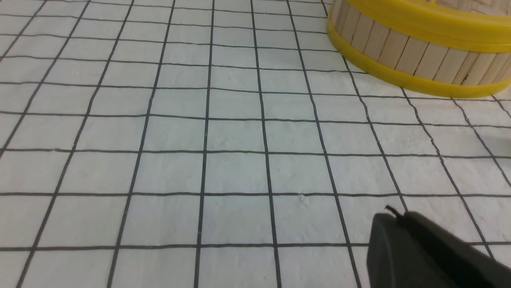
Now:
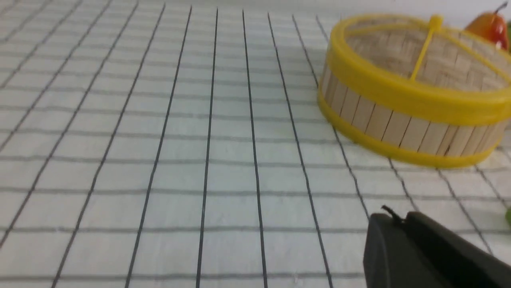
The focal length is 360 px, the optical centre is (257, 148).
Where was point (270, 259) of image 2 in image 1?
[275, 181]
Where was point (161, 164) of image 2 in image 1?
[160, 89]
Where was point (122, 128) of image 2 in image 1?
[117, 56]
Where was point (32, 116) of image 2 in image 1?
[21, 41]
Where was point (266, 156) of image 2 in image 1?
[271, 84]
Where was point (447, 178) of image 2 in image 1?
[463, 106]
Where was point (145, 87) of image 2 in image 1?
[141, 15]
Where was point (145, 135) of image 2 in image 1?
[142, 62]
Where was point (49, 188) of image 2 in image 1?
[43, 112]
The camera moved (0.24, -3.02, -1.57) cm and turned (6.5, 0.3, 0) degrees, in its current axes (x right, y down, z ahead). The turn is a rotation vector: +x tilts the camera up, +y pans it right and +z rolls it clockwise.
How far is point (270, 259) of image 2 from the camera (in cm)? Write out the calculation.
In image 1: (275, 181)
Lens distortion: small
With the camera's turn undone = (275, 181) rotated by (-6.5, -0.3, 0) degrees = (273, 223)
Shift in y = 223 - 259 = -36 px
Pixels from centre = 223 - 148 = 75 px
Depth = (focal length · move down - pixels from centre · move ahead) / shift = (360 · (-3.02) - 75 · (-1.57)) / (-36) = (-1087.2 - (-117.75)) / (-36) = -969.45 / (-36) = 26.9 cm
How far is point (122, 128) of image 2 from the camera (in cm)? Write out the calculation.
In image 1: (117, 56)
Lens distortion: small
With the camera's turn undone = (117, 56) rotated by (-6.5, -0.3, 0) degrees = (118, 98)
Shift in y = 98 - 128 = -30 px
Pixels from centre = 98 - 148 = -50 px
Depth = (focal length · move down - pixels from centre · move ahead) / shift = (360 · (-3.02) - (-50) · (-1.57)) / (-30) = (-1087.2 - 78.5) / (-30) = -1165.7 / (-30) = 38.9 cm
